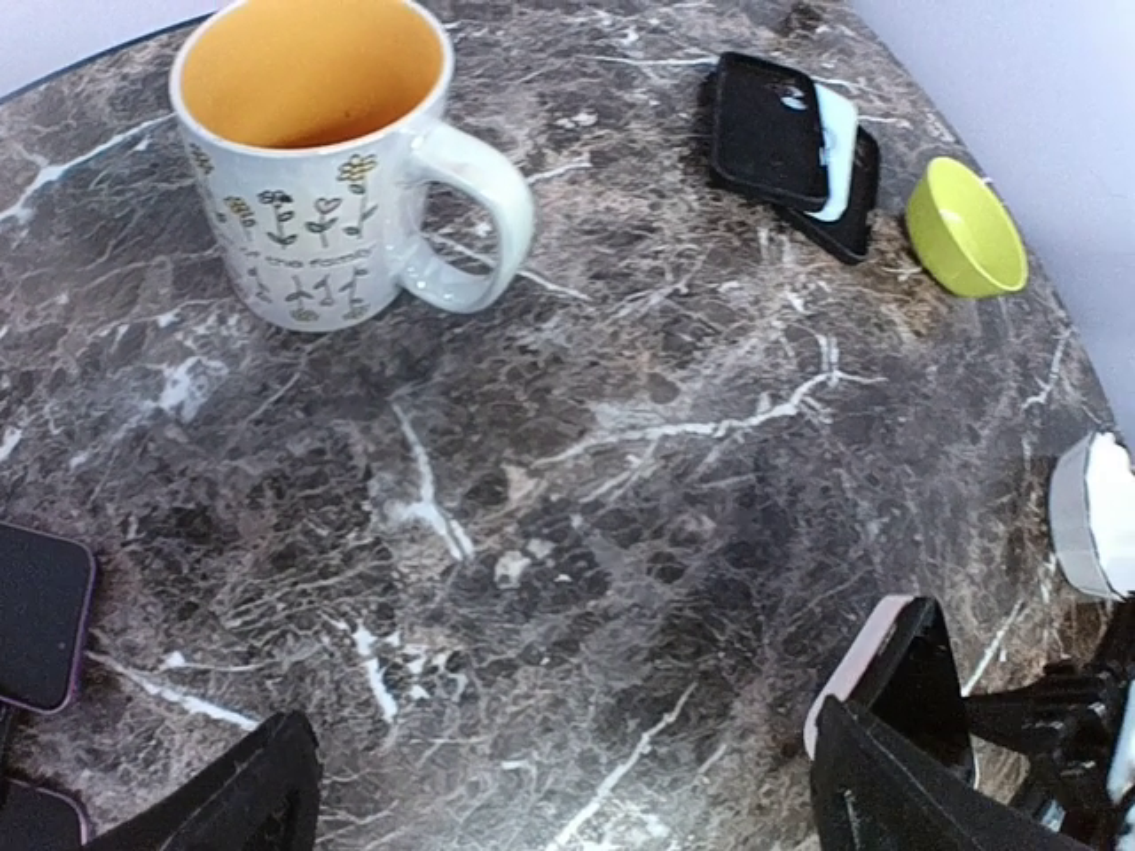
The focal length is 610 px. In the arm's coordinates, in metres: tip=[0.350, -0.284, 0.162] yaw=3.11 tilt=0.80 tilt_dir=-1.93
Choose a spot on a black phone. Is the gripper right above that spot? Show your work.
Black phone: at (45, 568)
Where the gripper would land: (451, 679)
Error right in the picture ≈ -0.170 m
Error up in the picture ≈ 0.030 m
Picture right, in the arm's axes = (cos(yaw), sin(yaw)) = (cos(3.11), sin(3.11)) = (-1.000, 0.032)
Picture up, in the arm's axes = (-sin(yaw), cos(yaw)) = (-0.032, -1.000)
Move = error right · picture right + error up · picture up = -0.170 · (-1.000, 0.032) + 0.030 · (-0.032, -1.000) = (0.169, -0.035) m
Target = tip + move = (0.350, -0.284) + (0.169, -0.035) = (0.519, -0.319) m
Distance to move = √(0.169² + (-0.035)²) = 0.173 m
Lined up (within 0.02 m)? 0.173 ≥ 0.02, so no
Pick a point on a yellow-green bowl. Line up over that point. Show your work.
Yellow-green bowl: at (951, 238)
Where the gripper would land: (451, 679)
Error right in the picture ≈ 0.305 m
Error up in the picture ≈ 0.242 m
Picture right, in the arm's axes = (cos(yaw), sin(yaw)) = (cos(3.11), sin(3.11)) = (-1.000, 0.032)
Picture up, in the arm's axes = (-sin(yaw), cos(yaw)) = (-0.032, -1.000)
Move = error right · picture right + error up · picture up = 0.305 · (-1.000, 0.032) + 0.242 · (-0.032, -1.000) = (-0.313, -0.232) m
Target = tip + move = (0.350, -0.284) + (-0.313, -0.232) = (0.037, -0.516) m
Distance to move = √((-0.313)² + (-0.232)²) = 0.390 m
Lined up already (within 0.02 m)? 0.390 ≥ 0.02, so no
